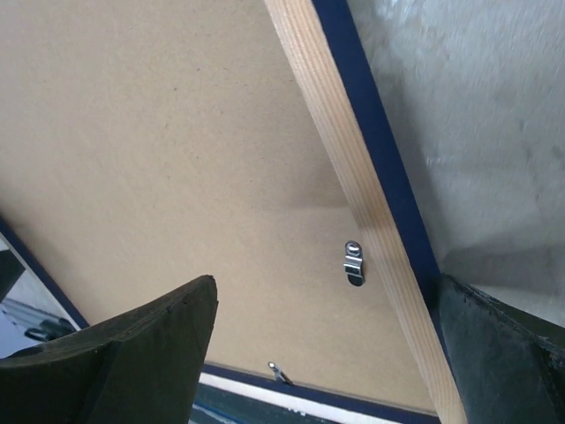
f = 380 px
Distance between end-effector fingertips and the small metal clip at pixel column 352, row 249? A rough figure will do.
About 1 inch from the small metal clip at pixel column 352, row 249.
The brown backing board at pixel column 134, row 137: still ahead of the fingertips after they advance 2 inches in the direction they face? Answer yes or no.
Yes
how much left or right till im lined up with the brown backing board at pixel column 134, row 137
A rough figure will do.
It's 4 inches to the left.
